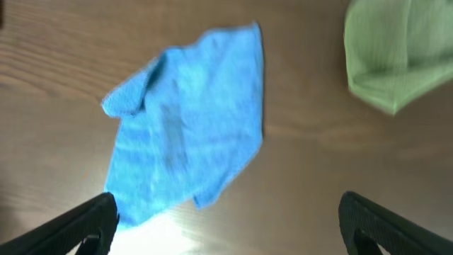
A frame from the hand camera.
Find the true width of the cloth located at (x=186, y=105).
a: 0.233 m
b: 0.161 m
a
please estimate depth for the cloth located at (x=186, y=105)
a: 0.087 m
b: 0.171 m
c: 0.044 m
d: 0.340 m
d
